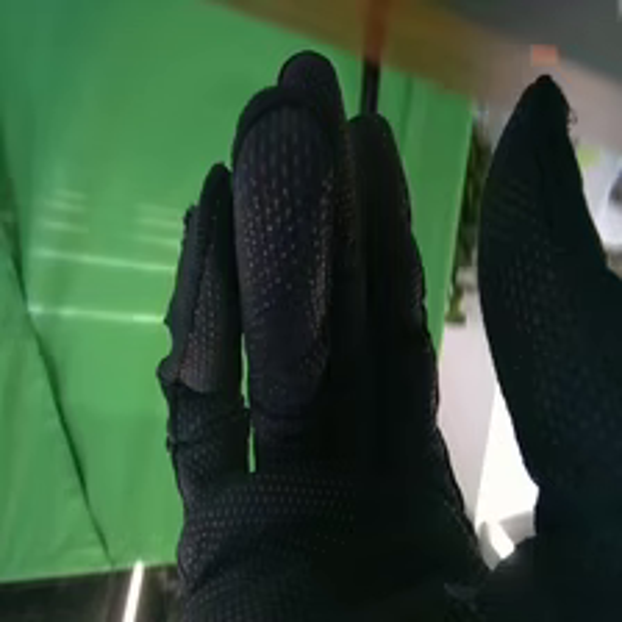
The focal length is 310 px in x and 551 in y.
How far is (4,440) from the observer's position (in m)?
1.04

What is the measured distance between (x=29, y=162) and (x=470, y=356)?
3098 millimetres

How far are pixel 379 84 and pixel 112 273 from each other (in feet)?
3.39

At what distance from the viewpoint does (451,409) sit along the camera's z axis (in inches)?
118.69

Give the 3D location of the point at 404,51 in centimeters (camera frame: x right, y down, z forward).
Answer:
(9.2, -14.8, 31.9)

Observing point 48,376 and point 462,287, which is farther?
point 462,287

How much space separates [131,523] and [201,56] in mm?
1015

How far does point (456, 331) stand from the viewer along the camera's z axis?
2933mm

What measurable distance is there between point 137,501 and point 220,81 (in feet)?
3.08

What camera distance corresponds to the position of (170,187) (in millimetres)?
1078

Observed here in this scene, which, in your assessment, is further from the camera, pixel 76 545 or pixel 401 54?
pixel 76 545

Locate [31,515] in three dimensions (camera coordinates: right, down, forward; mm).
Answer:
(-998, 411, 1102)

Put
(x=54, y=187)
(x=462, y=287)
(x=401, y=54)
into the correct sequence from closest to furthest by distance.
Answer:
(x=401, y=54)
(x=54, y=187)
(x=462, y=287)

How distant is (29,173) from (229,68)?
63.9 cm

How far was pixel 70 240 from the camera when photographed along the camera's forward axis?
1.01 meters

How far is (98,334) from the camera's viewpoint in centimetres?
107.9

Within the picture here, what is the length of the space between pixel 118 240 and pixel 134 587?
69.39 inches

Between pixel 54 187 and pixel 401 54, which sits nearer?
pixel 401 54

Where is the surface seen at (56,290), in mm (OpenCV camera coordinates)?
(-847, -35, 1023)

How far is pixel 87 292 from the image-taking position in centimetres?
105.0

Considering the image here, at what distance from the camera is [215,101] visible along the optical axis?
3.541 ft

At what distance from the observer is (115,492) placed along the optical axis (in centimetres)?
117.4

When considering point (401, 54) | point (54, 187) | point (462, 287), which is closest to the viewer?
point (401, 54)
